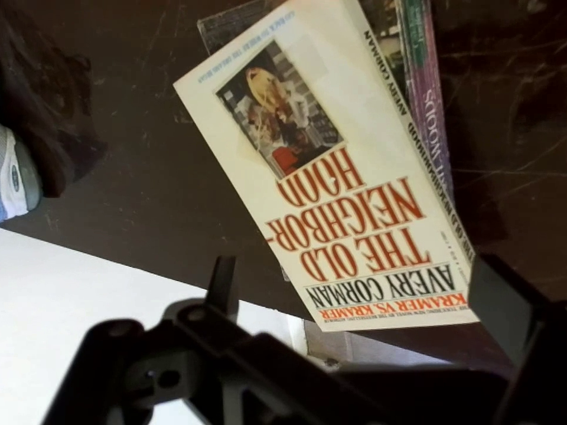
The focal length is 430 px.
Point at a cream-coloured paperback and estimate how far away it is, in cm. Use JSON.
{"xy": [331, 194], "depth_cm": 21.9}
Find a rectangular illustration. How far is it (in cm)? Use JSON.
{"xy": [282, 113], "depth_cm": 21.1}
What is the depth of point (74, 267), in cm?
75.4
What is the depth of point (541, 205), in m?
0.221
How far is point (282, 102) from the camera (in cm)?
20.7
